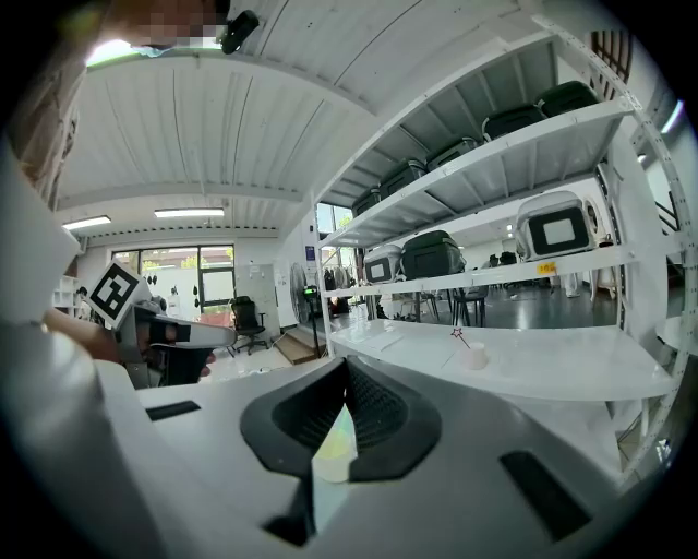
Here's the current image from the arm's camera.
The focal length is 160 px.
### Point (268,142) — depth?
159.2 cm

### What is the distance between the camera and point (392,166)?
106.3 cm

### Tell me how far into the scene point (442,218) sits, measured from the camera.
107.3 cm

### What's the camera depth reading for point (417,266)?
87.0 cm

### Which object has the greater depth, point (275,232) or point (377,239)?
Point (275,232)

### Say the depth of point (462,331).
94.0 cm

